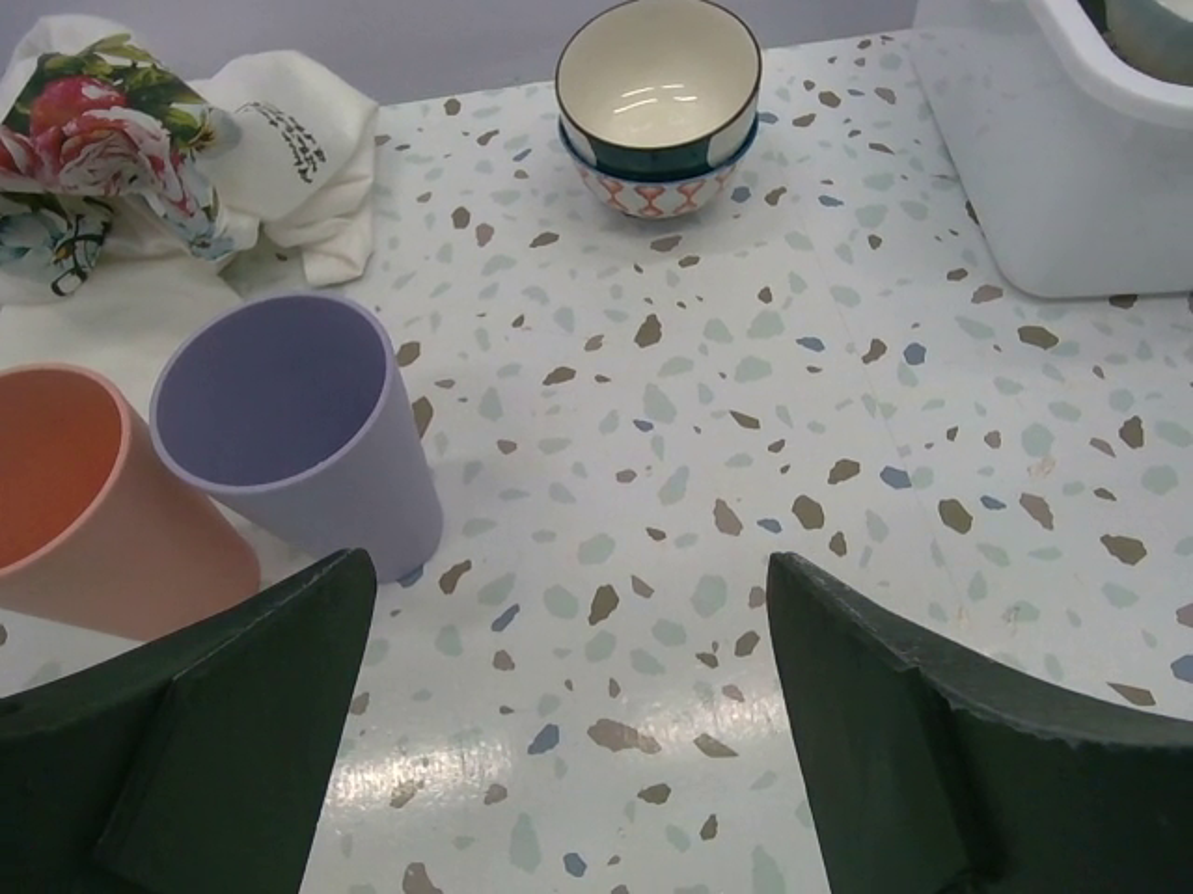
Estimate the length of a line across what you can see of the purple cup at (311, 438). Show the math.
Real span ≈ 8.4 cm
Endpoints: (261, 526), (379, 323)
Span in the image = √((379 - 261)² + (526 - 323)²) = 235 px
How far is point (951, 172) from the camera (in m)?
0.471
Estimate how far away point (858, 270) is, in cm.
43.4
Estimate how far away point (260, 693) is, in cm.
9.9
